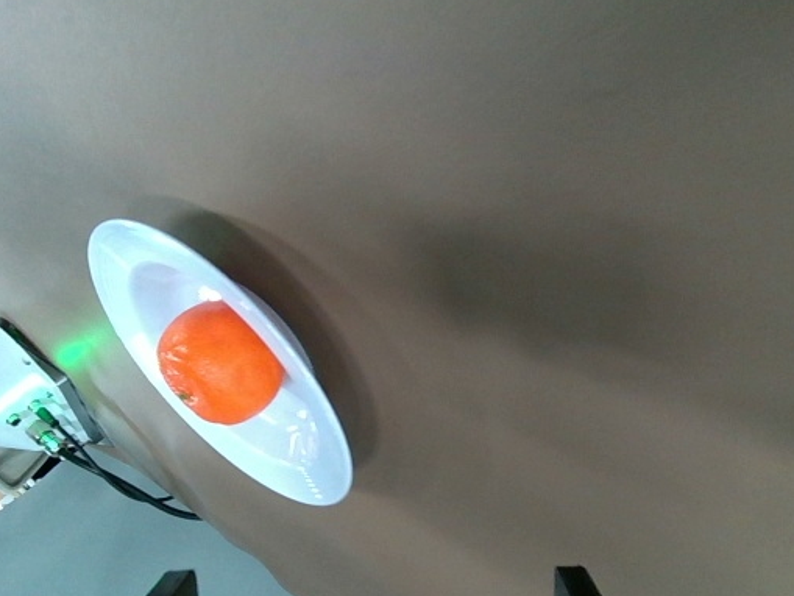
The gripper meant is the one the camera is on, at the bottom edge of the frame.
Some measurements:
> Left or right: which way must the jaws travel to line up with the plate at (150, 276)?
left
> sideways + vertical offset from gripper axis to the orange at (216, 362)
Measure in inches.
left by 3.8 in, up by 1.5 in
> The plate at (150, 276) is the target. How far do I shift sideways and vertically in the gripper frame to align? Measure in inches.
left by 6.1 in, up by 3.3 in
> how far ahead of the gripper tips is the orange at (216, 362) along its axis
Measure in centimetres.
approx. 17.0 cm
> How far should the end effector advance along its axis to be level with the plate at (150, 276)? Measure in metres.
approx. 0.223 m
